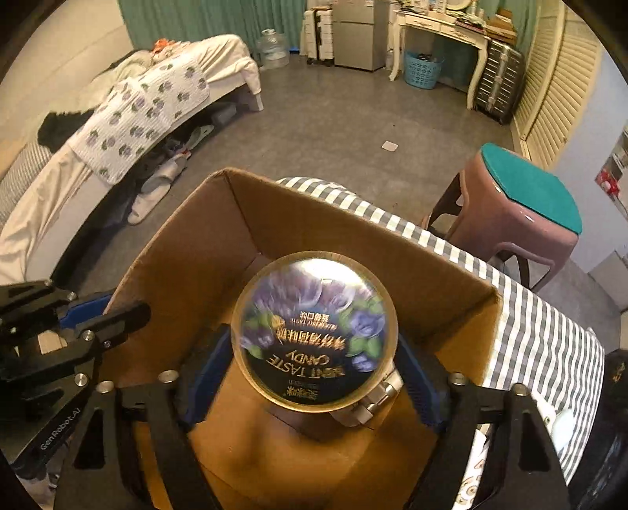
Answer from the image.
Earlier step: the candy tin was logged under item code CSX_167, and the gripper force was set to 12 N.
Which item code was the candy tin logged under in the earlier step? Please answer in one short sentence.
The candy tin was logged under item code CSX_167.
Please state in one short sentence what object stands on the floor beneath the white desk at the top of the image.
It is a blue basket.
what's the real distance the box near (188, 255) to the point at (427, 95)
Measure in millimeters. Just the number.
2195
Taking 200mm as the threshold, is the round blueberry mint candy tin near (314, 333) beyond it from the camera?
no
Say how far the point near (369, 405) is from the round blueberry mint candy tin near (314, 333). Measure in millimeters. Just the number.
95
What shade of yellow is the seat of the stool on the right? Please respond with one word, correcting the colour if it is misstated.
Teal
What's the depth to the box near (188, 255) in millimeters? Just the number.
156
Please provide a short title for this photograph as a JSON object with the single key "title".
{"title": "Gripper Holding a Round Candy Tin over a Cardboard Box"}
